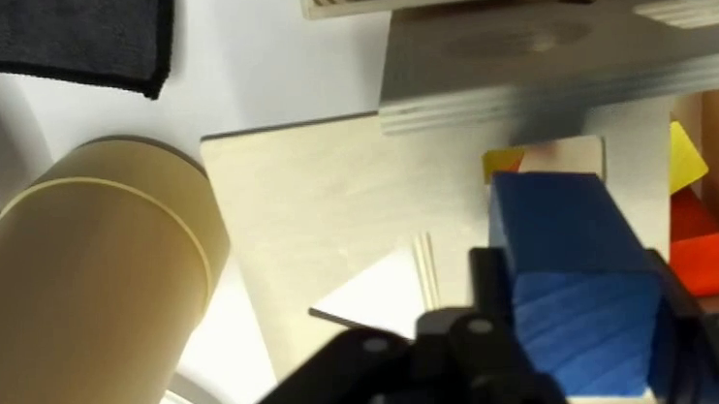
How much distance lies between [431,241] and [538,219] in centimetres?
5.7

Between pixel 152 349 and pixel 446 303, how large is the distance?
11.7cm

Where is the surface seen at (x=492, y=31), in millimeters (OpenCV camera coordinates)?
(43, -55, 227)

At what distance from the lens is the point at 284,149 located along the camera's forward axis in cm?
20.3

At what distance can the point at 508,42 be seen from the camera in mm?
213

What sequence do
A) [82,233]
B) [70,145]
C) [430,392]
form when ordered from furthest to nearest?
[70,145]
[82,233]
[430,392]

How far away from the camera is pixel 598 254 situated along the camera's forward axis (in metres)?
0.14

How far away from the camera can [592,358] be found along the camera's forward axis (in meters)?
0.14

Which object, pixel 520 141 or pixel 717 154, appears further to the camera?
pixel 717 154

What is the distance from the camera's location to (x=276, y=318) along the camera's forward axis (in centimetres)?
23.0

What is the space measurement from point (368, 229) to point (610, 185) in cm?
7.2

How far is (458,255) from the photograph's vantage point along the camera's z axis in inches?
8.42

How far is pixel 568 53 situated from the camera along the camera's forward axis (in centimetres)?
19.4

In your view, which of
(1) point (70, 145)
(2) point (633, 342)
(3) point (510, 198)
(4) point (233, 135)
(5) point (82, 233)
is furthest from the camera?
(1) point (70, 145)

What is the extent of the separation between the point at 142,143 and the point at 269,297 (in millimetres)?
151

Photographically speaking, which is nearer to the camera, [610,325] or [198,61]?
[610,325]

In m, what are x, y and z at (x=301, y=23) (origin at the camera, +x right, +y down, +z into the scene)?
(-0.025, -0.079, 0.320)

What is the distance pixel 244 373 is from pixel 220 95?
170 millimetres

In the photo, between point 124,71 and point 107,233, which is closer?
point 107,233

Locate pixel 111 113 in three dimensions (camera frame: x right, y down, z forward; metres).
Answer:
(-0.115, -0.041, 0.348)

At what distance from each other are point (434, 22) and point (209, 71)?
0.411 ft

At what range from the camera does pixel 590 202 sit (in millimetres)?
168

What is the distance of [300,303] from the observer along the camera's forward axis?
22.7 centimetres
